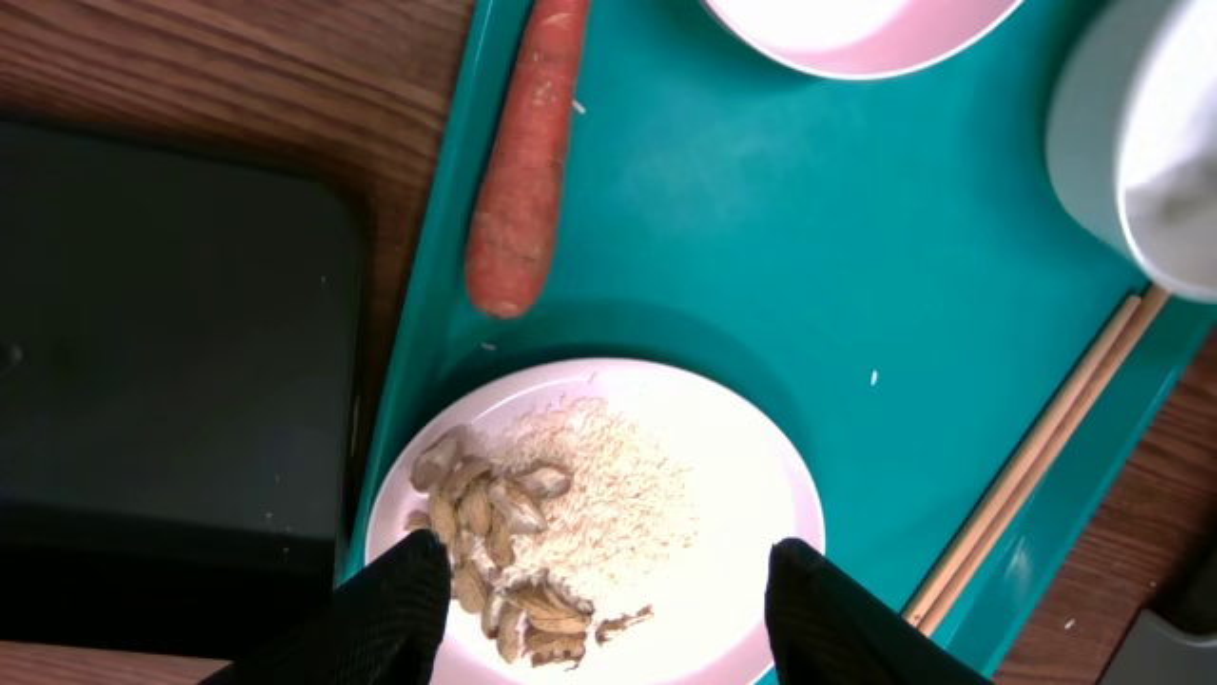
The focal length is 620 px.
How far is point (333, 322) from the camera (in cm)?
23.0
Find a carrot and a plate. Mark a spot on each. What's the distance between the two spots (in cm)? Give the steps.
Carrot: pixel (514, 231), depth: about 19.9 cm
Plate: pixel (704, 644), depth: about 28.4 cm
Gap in the image plane: about 19.0 cm
Depth gap = 28.4 - 19.9 = 8.5 cm
Straight-line distance = sqrt(gap in the image plane^2 + depth gap^2) = sqrt(19.0^2 + 8.5^2) = 20.8 cm
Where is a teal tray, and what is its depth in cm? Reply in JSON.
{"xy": [822, 236], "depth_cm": 23.5}
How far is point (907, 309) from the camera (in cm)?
24.7
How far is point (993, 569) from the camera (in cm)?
29.1
